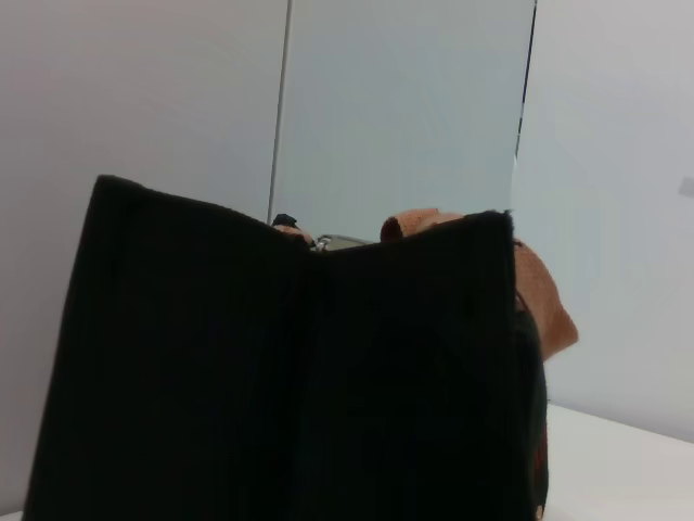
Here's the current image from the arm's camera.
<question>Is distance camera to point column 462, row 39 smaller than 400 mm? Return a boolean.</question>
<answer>False</answer>
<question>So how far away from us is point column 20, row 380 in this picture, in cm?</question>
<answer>Approx. 39.7 cm</answer>
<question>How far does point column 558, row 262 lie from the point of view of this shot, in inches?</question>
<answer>Approx. 31.4 in</answer>
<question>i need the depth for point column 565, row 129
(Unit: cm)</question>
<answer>Approx. 79.1 cm</answer>
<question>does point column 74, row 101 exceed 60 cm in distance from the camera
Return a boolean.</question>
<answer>False</answer>
